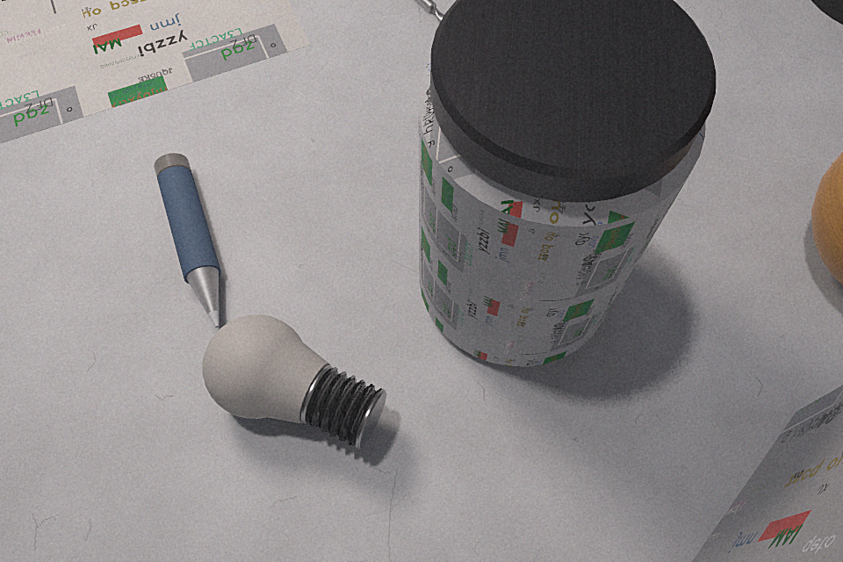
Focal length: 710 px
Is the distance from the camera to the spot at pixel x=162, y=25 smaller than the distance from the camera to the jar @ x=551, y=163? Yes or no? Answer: No
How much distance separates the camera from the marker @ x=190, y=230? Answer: 12.7in
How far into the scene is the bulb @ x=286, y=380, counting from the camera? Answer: 10.7in
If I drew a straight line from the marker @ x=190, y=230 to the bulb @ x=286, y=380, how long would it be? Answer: 3.8in
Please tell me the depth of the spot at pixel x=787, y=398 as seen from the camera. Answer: 12.0in
